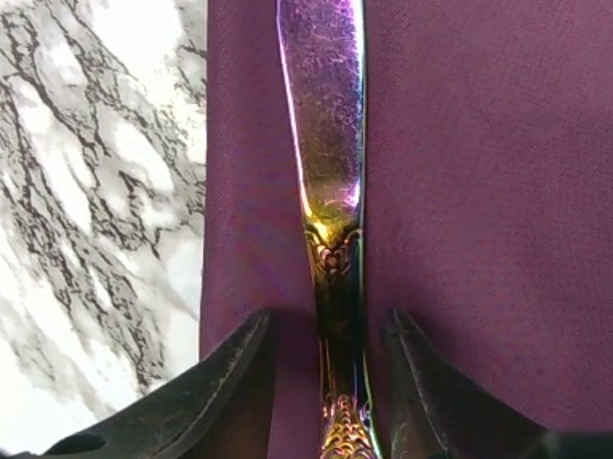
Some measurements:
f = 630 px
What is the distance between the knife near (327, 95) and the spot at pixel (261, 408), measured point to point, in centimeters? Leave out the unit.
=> 6.7
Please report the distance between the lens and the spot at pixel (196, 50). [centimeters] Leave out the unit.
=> 15.0
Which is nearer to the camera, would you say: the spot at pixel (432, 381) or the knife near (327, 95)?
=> spot at pixel (432, 381)
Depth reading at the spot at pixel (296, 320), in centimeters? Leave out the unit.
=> 15.4
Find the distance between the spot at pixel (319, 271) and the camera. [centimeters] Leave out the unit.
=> 14.6
